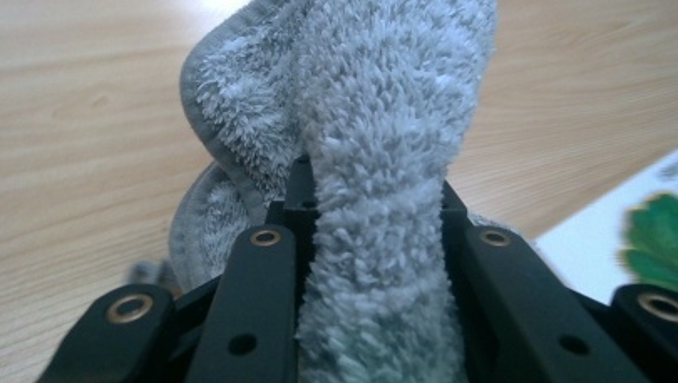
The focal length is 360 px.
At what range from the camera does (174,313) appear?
0.06 metres

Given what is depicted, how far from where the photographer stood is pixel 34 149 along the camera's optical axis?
7.05 inches

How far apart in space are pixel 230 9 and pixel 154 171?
0.15m

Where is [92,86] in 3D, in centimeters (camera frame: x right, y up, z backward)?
(-14.2, 6.1, -20.7)

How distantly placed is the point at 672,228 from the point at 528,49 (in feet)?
0.58

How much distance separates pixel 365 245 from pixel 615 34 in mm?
415

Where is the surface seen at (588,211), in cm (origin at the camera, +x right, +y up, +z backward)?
(13.7, -1.1, -19.9)

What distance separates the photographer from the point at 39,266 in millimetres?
151

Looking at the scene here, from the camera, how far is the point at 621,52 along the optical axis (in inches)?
13.10

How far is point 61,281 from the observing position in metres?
0.15

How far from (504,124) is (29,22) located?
1.037 ft

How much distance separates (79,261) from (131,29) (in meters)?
0.16

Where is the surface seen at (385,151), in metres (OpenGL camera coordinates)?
(0.010, 0.009, -0.079)

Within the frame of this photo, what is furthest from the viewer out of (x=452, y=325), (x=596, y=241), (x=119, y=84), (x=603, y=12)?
(x=603, y=12)

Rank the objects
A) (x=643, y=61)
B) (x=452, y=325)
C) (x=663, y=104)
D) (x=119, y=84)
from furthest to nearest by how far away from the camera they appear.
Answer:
(x=643, y=61)
(x=663, y=104)
(x=119, y=84)
(x=452, y=325)

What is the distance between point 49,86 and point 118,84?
0.114ft

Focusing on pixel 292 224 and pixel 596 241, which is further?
pixel 596 241

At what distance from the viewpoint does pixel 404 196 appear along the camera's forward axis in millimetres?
77

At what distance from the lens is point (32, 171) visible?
17.3 centimetres

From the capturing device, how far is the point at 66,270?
0.15m

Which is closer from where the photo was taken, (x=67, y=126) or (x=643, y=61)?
(x=67, y=126)

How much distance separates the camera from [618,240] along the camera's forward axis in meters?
0.19

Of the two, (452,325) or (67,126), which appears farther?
(67,126)
